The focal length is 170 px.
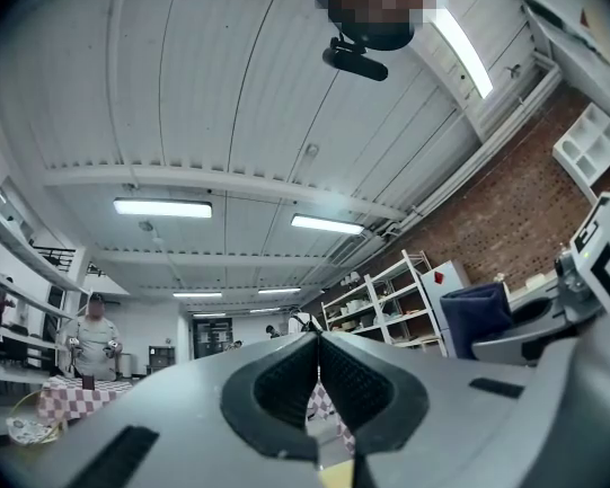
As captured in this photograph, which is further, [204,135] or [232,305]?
[232,305]

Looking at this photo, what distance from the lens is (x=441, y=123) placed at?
155.2 cm

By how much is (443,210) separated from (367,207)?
1.470m

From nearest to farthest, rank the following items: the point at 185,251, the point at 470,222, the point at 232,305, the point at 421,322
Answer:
the point at 470,222 → the point at 421,322 → the point at 185,251 → the point at 232,305

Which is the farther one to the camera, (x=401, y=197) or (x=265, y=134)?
(x=401, y=197)

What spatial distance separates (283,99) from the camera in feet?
4.231

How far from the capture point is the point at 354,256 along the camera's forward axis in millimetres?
3833

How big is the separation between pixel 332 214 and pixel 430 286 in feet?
6.329

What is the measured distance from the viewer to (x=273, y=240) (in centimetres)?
322.6

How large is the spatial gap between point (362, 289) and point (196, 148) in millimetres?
3556

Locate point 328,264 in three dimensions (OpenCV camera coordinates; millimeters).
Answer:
(589, 509, 4177)

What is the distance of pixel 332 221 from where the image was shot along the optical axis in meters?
2.382

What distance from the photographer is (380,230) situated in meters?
3.202

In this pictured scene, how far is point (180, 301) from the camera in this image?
4.563 m

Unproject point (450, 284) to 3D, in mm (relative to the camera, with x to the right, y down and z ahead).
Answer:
(1953, 545, 1802)

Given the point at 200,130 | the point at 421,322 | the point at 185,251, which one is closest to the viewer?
the point at 200,130

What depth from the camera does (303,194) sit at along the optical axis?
6.967 feet

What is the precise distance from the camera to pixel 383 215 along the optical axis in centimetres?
282.1

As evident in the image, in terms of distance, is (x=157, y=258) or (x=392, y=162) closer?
(x=392, y=162)

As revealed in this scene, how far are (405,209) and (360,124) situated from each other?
7.135 ft

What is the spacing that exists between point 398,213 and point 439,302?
1.774m

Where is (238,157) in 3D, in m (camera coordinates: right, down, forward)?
(-0.738, -0.954, 1.703)

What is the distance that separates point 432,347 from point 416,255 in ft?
5.705
